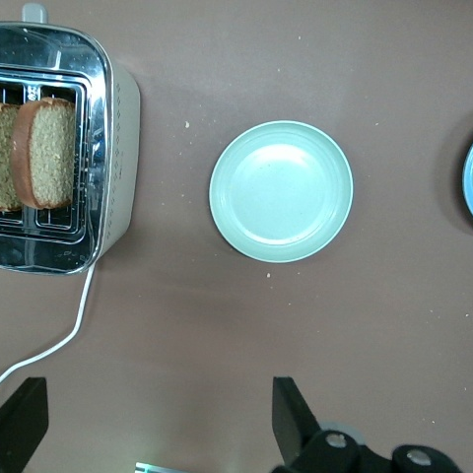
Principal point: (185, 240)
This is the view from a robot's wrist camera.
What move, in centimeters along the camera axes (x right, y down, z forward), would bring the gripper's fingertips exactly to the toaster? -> -13.9, -23.4, 19.5
